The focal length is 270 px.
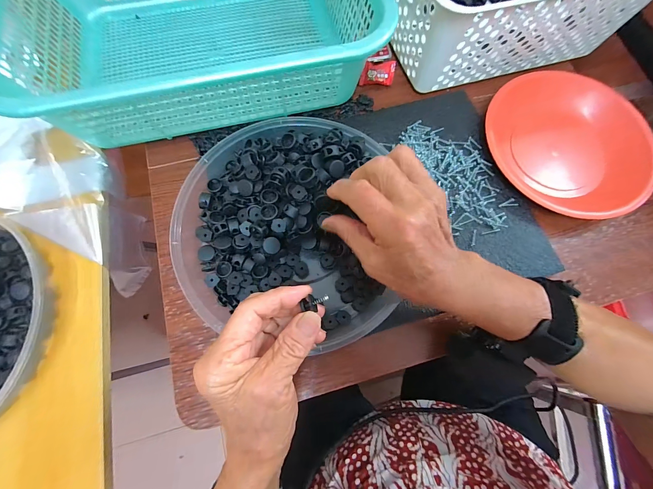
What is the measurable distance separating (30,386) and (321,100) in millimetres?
408

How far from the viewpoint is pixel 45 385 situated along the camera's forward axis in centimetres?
25.6

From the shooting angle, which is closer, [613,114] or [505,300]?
[505,300]

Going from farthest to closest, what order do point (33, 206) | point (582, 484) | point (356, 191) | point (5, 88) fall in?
point (582, 484)
point (33, 206)
point (5, 88)
point (356, 191)

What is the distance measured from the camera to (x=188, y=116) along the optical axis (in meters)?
0.303

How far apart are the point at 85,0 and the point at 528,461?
30.16 inches

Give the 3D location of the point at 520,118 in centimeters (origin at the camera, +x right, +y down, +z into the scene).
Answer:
(23.9, -15.5, 33.8)

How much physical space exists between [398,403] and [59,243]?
42.7 centimetres

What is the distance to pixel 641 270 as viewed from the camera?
0.311 m

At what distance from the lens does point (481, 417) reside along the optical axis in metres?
0.325

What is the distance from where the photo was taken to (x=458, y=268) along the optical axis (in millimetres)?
197

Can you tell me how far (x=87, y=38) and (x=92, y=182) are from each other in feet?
0.702

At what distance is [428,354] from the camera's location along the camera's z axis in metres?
0.282

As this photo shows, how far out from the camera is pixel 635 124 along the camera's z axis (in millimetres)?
328

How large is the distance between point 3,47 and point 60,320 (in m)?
0.269

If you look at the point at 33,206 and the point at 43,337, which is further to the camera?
the point at 33,206

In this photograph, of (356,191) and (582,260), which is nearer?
(356,191)

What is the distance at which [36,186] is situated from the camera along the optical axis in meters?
0.309

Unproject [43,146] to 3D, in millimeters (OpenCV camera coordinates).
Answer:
(-318, -110, 310)

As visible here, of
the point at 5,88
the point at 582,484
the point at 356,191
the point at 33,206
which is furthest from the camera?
the point at 582,484

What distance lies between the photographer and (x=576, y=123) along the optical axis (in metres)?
0.344

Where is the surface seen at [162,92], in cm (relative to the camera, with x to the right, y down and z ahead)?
(-15.6, -14.5, 26.2)

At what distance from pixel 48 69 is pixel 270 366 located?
1.328 feet
